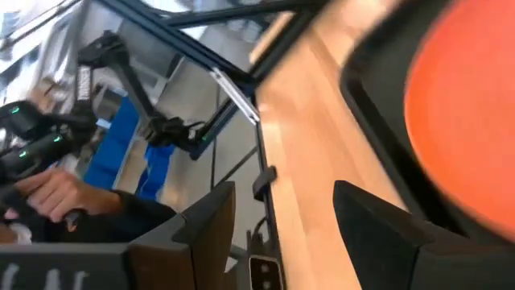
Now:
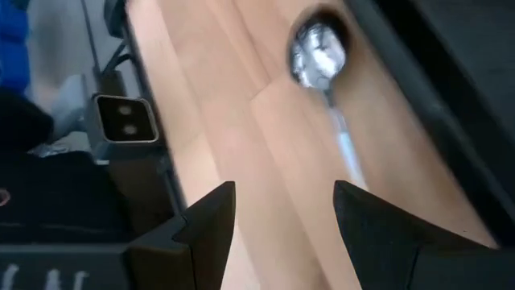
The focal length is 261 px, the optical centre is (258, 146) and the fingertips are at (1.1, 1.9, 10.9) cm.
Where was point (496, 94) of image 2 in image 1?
out of view
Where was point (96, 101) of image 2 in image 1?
[249, 261]
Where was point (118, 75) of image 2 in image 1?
[261, 237]
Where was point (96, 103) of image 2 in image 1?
[249, 263]
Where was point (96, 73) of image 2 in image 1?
[248, 235]
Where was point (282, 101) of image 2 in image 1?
out of view
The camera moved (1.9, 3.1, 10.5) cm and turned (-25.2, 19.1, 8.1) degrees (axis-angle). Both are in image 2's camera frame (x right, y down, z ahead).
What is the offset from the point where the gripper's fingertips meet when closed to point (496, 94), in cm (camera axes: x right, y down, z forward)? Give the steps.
Same point in image 1: out of view, so can't triangulate
Depth ≈ 9.4 cm
Right of the camera = (x − centre x) × depth ÷ focal length = (496 − 258) × 9.4 ÷ 261 = 8.6 cm
Down from the camera = (y − centre y) × depth ÷ focal length = (94 − 146) × 9.4 ÷ 261 = -1.9 cm
From the fingertips = (right, down, depth) − fingertips = (8.6, -1.9, 9.4) − (1.1, 1.9, 10.9) = (7.5, -3.8, -1.5) cm
Would closing now pinch that exact spot? no
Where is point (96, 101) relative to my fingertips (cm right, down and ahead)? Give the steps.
Same point in image 1: (249, 261)
Lens distortion: small
With the camera's turn undone = (249, 261) rotated by (25.2, -19.1, -8.1) degrees = (170, 148)
Parallax in x = 170 − 96 = 74 px
Pixels from centre = 170 − 258 = -88 px
Depth = (focal length × move right − pixels from centre × move ahead) ÷ parallax = (261 × 1.9 − (-88) × 10.5) ÷ 74 = (495.9 − (-924)) ÷ 74 = 1419.9 ÷ 74 = 19.2 cm
Right of the camera = (x − centre x) × depth ÷ focal length = (96 − 258) × 19.2 ÷ 261 = -11.9 cm
Down from the camera = (y − centre y) × depth ÷ focal length = (101 − 146) × 19.2 ÷ 261 = -3.3 cm
From the fingertips = (right, down, depth) − fingertips = (-11.9, -3.3, 19.2) − (1.1, 1.9, 10.9) = (-13.0, -5.2, 8.3) cm
Would closing now pinch that exact spot? no
